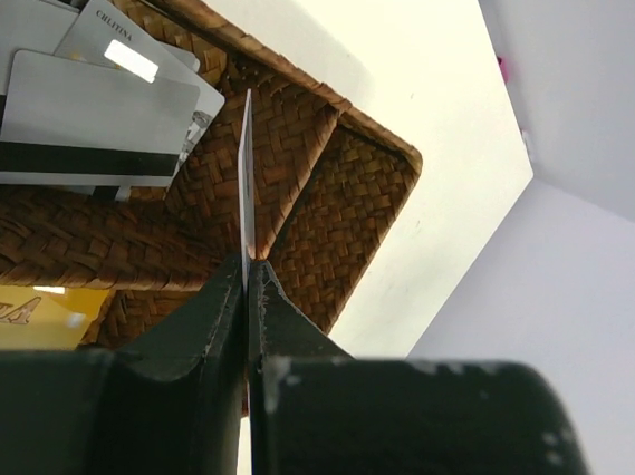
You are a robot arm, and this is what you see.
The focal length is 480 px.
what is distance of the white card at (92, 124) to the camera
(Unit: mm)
203 millimeters
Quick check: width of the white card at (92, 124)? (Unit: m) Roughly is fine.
0.05 meters
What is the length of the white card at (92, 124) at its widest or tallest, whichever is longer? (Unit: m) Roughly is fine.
0.08 meters
